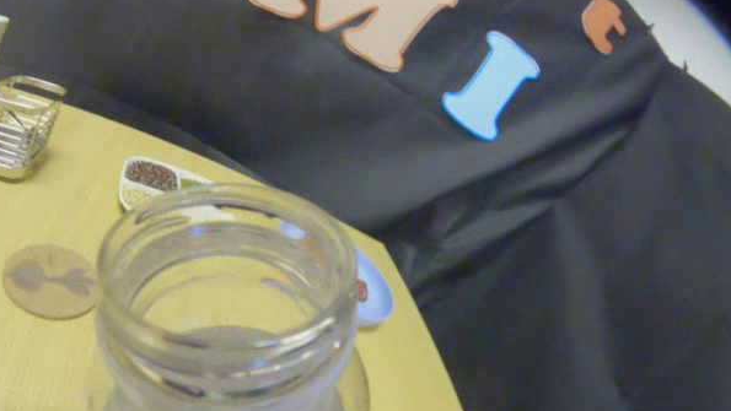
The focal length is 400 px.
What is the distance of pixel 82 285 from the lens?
248 mm

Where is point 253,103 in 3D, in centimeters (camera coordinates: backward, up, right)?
(-75.0, 23.4, -20.0)

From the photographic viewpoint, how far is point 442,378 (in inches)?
20.87

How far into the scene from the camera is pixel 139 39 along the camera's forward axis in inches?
24.86

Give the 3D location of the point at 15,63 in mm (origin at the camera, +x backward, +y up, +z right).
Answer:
(-559, 407, -653)

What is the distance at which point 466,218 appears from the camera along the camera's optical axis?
0.969 metres

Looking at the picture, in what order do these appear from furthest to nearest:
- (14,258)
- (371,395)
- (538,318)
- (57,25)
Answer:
(538,318) > (57,25) > (371,395) > (14,258)

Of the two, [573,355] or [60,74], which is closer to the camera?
[60,74]

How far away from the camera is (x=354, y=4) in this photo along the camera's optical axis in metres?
0.699

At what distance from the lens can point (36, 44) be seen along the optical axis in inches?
22.10

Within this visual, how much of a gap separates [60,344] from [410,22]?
0.824 meters

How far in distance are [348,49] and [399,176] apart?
321mm

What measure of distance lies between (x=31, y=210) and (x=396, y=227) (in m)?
0.769

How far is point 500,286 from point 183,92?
0.898 metres

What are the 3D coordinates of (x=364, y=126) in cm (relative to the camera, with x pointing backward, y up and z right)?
(-82.0, 18.4, 0.6)

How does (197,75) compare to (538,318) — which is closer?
(197,75)

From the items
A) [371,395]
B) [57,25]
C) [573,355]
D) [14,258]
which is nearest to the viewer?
[14,258]

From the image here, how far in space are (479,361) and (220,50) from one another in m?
0.971

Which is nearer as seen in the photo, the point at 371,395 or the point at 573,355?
the point at 371,395

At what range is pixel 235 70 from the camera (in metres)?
0.710

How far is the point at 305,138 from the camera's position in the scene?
80.4 centimetres

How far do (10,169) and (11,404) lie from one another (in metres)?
0.276

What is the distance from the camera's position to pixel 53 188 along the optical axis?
32.7cm
